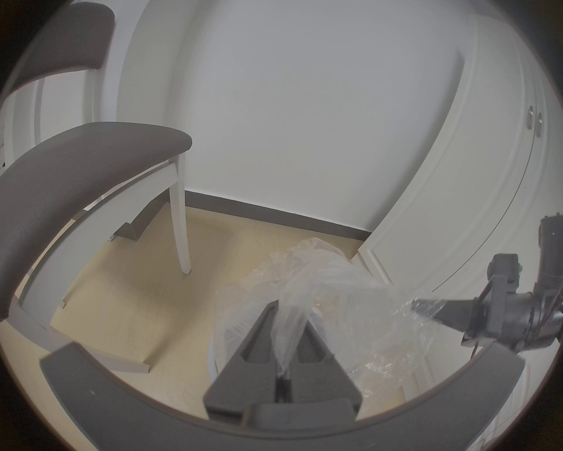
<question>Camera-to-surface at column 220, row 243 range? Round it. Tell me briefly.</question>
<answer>Estimated at 0.62 m.</answer>
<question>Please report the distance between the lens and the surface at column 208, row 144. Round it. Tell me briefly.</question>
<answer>Estimated at 0.55 m.</answer>
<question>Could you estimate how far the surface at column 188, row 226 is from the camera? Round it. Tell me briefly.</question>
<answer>Depth: 0.62 m.</answer>
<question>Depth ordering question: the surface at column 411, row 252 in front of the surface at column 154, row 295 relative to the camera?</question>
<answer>no</answer>
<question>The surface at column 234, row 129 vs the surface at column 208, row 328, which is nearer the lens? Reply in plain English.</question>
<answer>The surface at column 208, row 328, by the look of it.</answer>
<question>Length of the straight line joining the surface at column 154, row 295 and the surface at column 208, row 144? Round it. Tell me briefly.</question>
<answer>~0.59 m</answer>
